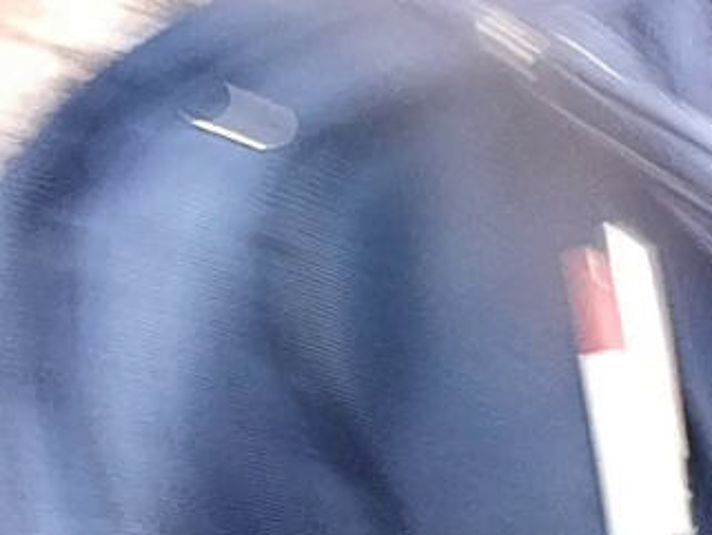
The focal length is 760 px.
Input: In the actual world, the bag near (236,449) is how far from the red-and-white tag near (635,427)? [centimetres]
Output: As the crow flies, the bag near (236,449) to the red-and-white tag near (635,427) is 11.9 centimetres.
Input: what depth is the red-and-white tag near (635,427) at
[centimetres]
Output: Relative to the camera, the red-and-white tag near (635,427) sits at a depth of 20.6 centimetres.
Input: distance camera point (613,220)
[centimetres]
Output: Measured from the camera, point (613,220) is 20.6 centimetres away.
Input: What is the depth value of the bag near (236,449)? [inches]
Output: The estimated depth of the bag near (236,449) from the camera is 5.9 inches.
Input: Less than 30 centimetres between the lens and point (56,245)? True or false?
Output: true
